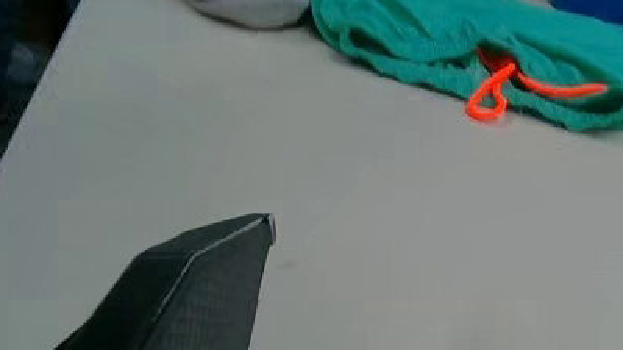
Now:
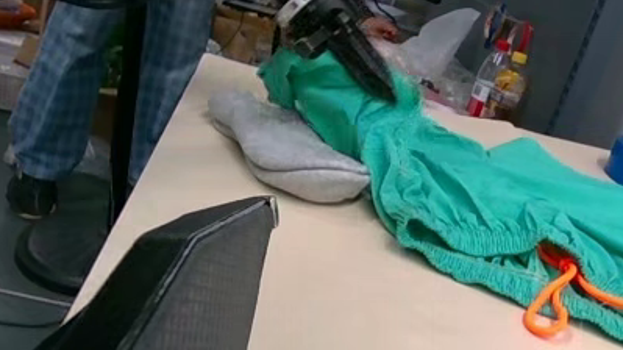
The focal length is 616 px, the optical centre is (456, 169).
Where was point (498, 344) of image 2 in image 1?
[442, 127]
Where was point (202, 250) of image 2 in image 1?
on the gripper
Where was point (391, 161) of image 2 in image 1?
out of view
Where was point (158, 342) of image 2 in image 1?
on the gripper
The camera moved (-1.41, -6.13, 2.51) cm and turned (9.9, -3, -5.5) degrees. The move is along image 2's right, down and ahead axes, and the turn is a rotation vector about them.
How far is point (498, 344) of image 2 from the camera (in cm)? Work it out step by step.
Match in image 1: (442, 127)
Lens distortion: small
With the camera's turn undone = (442, 127) rotated by (-9.9, 3, 5.5) degrees = (473, 234)
Shift in y = 234 - 344 = -110 px
Pixels from centre = 234 - 169 = 65 px
Depth = (focal length * move down - pixels from centre * move ahead) / shift = (616 * (-6.13) - 65 * 2.51) / (-110) = (-3776.08 - 163.15) / (-110) = -3939.23 / (-110) = 35.8 cm
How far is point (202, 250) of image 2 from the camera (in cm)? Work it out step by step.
Match in image 1: it moves with the camera, so can't triangulate
Estimated depth ~ 7.4 cm
